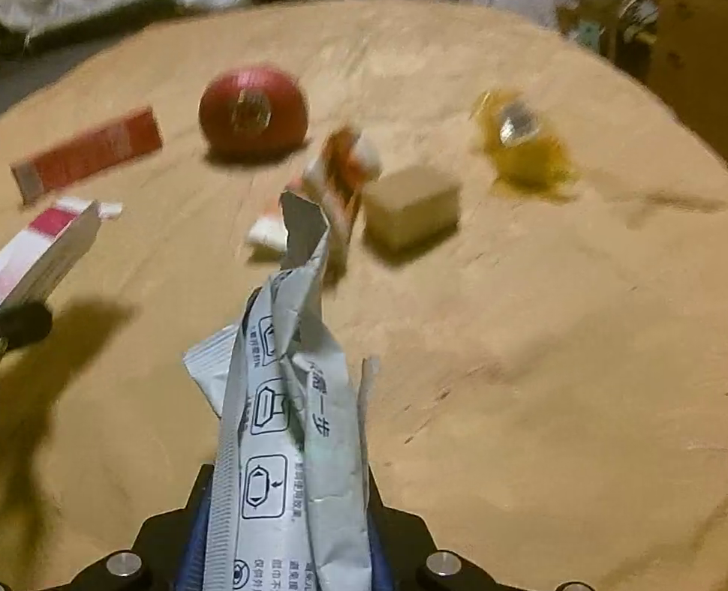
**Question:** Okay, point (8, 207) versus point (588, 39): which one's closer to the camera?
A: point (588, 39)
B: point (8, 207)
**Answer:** B

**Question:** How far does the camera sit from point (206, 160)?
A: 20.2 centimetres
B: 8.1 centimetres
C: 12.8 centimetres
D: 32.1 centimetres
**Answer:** D

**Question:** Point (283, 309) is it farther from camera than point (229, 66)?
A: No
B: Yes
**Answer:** A

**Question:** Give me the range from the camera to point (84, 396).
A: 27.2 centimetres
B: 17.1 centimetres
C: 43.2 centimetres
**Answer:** B

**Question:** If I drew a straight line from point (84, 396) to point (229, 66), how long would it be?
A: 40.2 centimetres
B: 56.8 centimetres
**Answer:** B

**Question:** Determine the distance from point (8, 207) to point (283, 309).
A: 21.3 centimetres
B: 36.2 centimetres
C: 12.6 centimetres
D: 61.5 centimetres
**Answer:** B

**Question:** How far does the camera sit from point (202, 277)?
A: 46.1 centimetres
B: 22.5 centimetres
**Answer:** B

